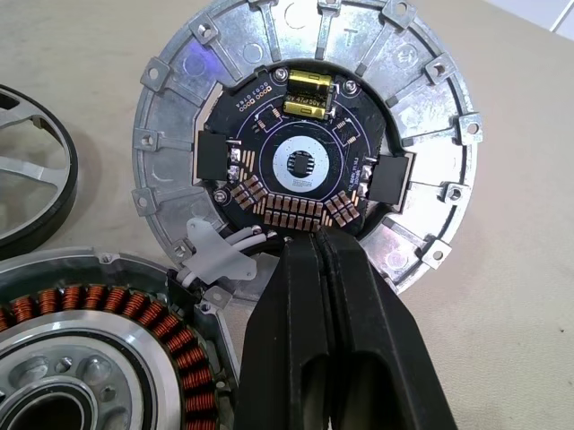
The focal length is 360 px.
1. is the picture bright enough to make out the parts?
yes, it's well lit and the parts are easy to make out.
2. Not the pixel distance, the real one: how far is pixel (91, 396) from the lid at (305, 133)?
3.4 inches
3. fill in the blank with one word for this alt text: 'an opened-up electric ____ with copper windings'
motor
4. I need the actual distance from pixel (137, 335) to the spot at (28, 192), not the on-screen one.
3.4 inches
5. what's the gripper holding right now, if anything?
nothing that i can see
